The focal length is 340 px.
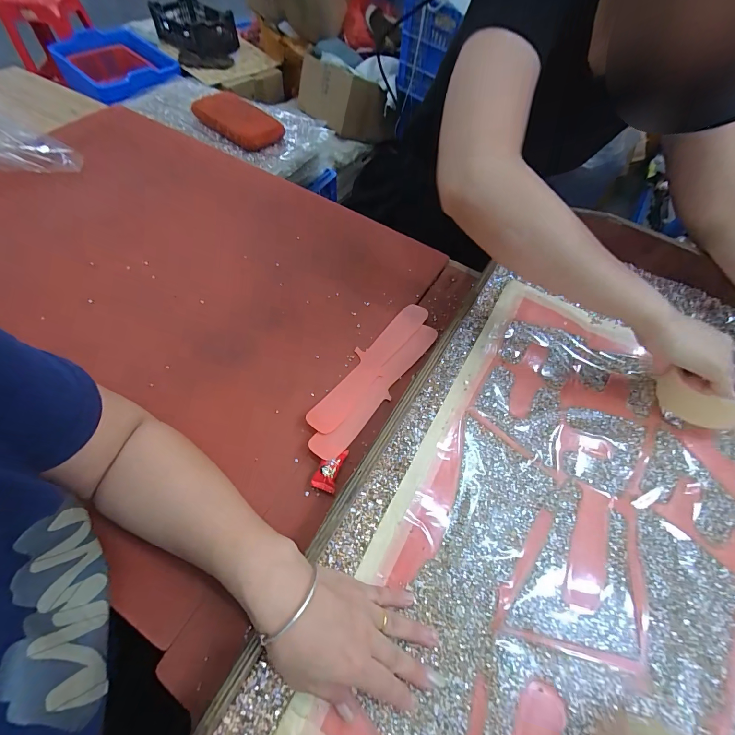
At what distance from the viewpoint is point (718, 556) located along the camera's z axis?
1.139 ft

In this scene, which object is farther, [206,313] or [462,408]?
[206,313]

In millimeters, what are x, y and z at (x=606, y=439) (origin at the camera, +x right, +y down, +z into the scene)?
(282, 85, 402)

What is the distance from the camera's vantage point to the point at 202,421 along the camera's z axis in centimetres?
39.6

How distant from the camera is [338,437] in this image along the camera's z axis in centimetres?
39.1

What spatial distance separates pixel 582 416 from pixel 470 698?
1.009 ft

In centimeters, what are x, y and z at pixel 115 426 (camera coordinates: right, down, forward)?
(-22.1, 5.2, 29.8)

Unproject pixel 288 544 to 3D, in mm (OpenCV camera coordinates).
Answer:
(-64, 143, 275)

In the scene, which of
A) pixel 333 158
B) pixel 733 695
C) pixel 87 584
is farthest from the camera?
pixel 333 158

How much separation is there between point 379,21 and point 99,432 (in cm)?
214.1

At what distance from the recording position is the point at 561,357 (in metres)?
0.451

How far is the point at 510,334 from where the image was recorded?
18.15 inches

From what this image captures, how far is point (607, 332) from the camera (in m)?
0.476

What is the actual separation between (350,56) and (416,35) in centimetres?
49.1

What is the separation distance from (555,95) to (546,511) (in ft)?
2.004

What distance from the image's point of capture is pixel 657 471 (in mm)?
386

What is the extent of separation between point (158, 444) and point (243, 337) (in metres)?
0.193

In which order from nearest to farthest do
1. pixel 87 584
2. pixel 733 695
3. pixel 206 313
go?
pixel 87 584
pixel 733 695
pixel 206 313

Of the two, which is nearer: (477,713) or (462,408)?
(477,713)

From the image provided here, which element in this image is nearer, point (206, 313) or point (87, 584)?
point (87, 584)

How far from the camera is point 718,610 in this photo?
0.324 m

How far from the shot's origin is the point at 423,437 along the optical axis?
15.05 inches

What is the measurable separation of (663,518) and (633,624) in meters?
0.115
